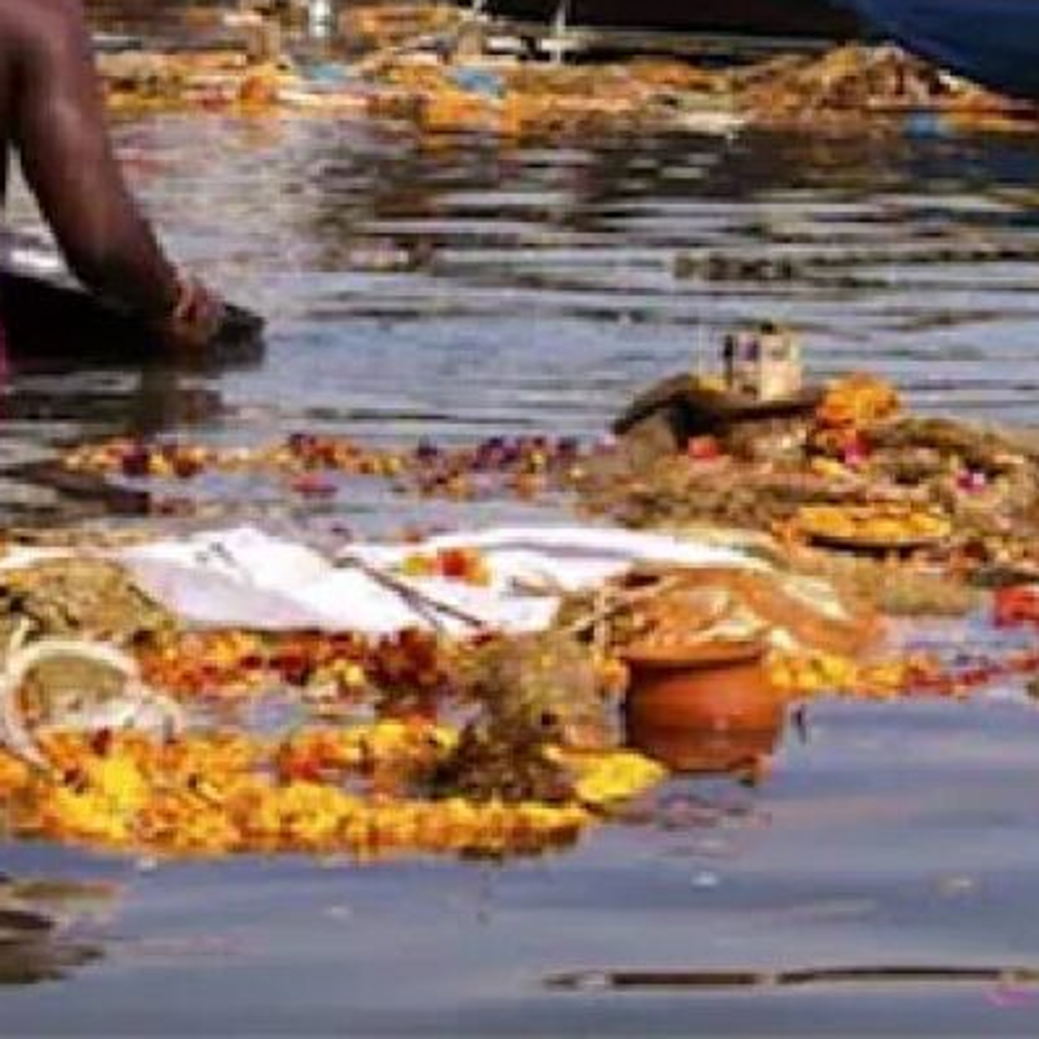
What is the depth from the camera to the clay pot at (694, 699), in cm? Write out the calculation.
Edges: (620, 706), (786, 706)
Physical span across the line of sight ~ 21.3 cm
Apparent span = 786 - 620 = 166 px
Focal length ~ 4810 px
Depth = focal length * physical span / apparent span = 4810 * 21.3 / 166 = 617.2 cm
